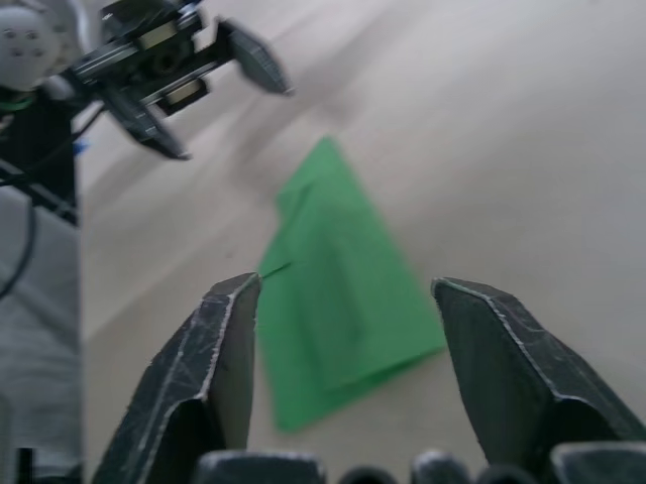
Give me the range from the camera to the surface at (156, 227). Roughly 26.9 cm
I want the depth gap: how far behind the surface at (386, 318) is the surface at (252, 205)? Roughly 8.5 cm
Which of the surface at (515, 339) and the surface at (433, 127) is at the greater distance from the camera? The surface at (433, 127)
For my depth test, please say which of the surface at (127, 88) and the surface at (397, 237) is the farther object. The surface at (127, 88)
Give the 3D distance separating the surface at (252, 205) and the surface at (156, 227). Roughly 8.6 cm
